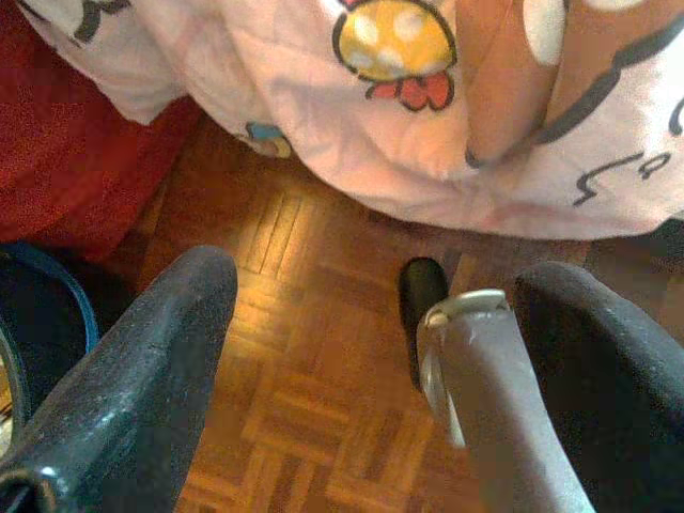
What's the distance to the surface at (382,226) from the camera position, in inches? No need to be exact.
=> It's roughly 24 in from the lens.
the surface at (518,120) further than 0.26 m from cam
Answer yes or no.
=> no
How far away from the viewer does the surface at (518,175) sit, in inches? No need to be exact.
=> I'd say 10 in.
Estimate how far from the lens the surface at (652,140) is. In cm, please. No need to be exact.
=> Its depth is about 19 cm.
